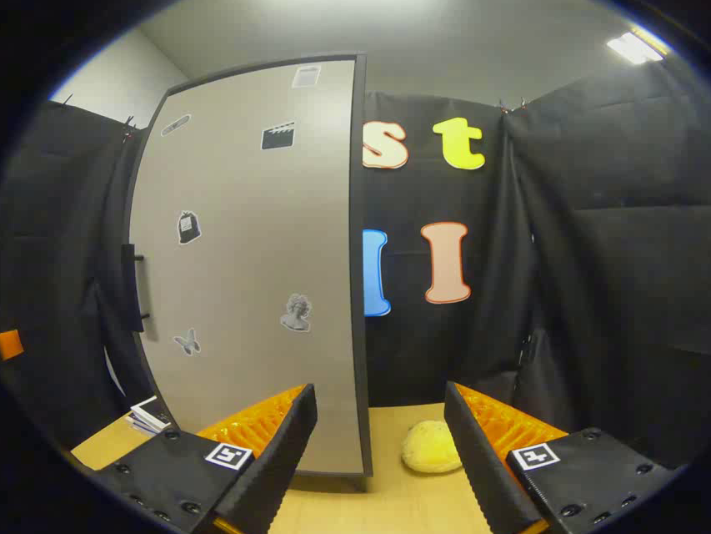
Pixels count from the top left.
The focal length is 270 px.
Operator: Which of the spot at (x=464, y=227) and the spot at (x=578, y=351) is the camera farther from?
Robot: The spot at (x=464, y=227)
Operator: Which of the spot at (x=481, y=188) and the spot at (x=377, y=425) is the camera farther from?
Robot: The spot at (x=481, y=188)
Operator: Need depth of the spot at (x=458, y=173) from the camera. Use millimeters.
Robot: About 973 millimeters
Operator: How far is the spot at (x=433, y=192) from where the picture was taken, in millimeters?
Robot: About 978 millimeters
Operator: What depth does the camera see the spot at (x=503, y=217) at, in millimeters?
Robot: About 910 millimeters
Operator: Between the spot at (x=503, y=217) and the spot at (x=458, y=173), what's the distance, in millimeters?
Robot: About 271 millimeters
